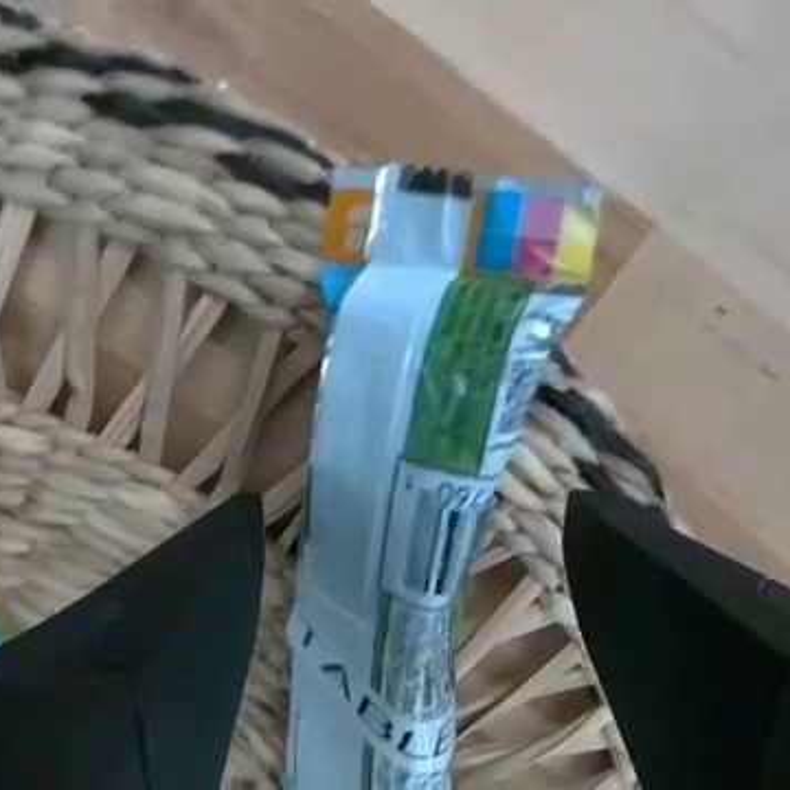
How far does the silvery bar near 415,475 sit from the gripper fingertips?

1.7 centimetres

